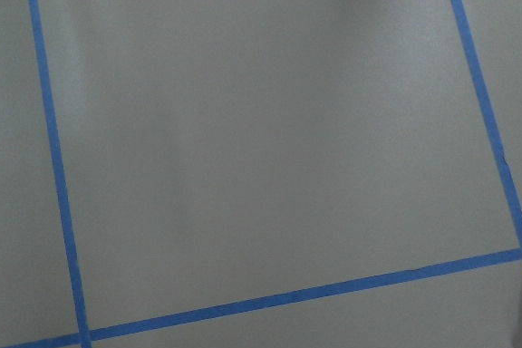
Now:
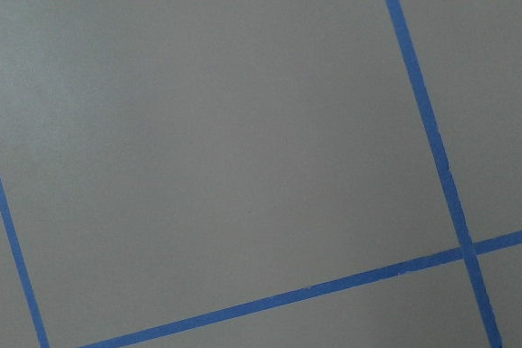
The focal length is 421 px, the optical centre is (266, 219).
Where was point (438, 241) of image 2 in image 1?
[62, 325]
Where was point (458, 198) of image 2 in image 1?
[83, 288]
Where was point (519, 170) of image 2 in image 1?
[133, 270]
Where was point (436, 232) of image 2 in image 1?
[62, 317]
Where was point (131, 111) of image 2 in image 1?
out of view
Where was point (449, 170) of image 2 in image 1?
[79, 263]
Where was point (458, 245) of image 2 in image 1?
[78, 330]
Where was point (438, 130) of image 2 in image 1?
[74, 228]
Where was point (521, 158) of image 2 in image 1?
[136, 260]
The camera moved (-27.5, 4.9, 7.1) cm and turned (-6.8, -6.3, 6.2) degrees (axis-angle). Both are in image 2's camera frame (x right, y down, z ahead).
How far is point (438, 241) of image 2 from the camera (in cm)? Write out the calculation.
Match in image 1: (62, 325)
Lens distortion: small
Corrected for the turn = (62, 325) rotated by (6.8, 6.3, -6.2) degrees = (130, 287)
Parallax in x = 130 − 438 = -308 px
Pixels from centre = 130 − 266 = -136 px
Depth = (focal length × move right − pixels from centre × move ahead) / parallax = (421 × (-27.5) − (-136) × 7.1) / (-308) = (-11577.5 − (-965.6)) / (-308) = -10611.9 / (-308) = 34.5 cm
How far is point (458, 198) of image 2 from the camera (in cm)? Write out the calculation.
Match in image 1: (83, 288)
Lens distortion: small
Corrected for the turn = (83, 288) rotated by (6.8, 6.3, -6.2) degrees = (143, 252)
Parallax in x = 143 − 458 = -315 px
Pixels from centre = 143 − 266 = -123 px
Depth = (focal length × move right − pixels from centre × move ahead) / parallax = (421 × (-27.5) − (-123) × 7.1) / (-315) = (-11577.5 − (-873.3)) / (-315) = -10704.2 / (-315) = 34.0 cm
